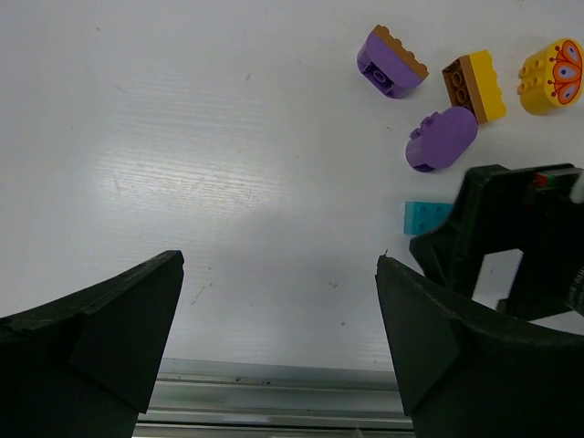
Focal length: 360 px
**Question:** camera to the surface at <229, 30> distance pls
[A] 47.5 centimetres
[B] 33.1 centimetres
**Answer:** [B]

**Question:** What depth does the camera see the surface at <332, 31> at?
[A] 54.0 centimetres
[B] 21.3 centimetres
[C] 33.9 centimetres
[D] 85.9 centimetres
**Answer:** [C]

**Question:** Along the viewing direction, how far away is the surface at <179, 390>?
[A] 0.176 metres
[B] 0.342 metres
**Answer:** [B]

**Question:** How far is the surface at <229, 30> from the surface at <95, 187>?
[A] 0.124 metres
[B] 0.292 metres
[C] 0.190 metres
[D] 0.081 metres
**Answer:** [C]

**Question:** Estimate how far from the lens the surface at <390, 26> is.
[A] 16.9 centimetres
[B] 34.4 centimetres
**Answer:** [B]

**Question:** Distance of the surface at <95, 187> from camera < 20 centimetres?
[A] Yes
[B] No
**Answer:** [B]

